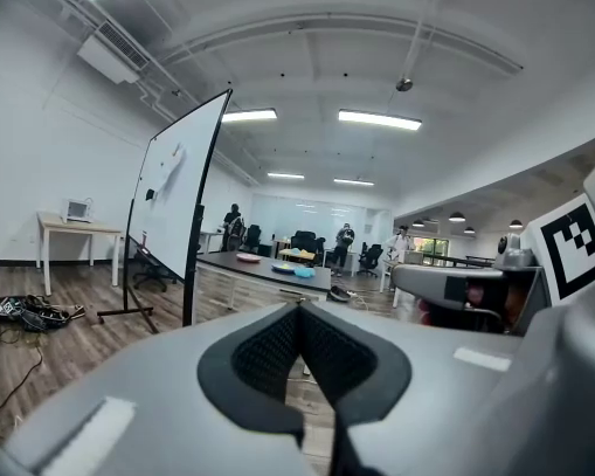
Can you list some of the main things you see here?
Gripper, rolling board, tables, chairs, people, ceiling lights
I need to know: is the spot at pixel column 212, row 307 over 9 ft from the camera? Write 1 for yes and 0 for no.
0
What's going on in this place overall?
This is a wide, fisheye-style view of a bright open workspace with wood-look flooring and white walls, seen from just behind a gripper's dark fingertips. A board on a wheeled stand is on the left, and a dark table with colourful items on it sits near the middle. A few people and some office chairs are further back.
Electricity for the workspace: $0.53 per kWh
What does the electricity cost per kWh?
$0.53
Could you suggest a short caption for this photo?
Gripper's view of an open office
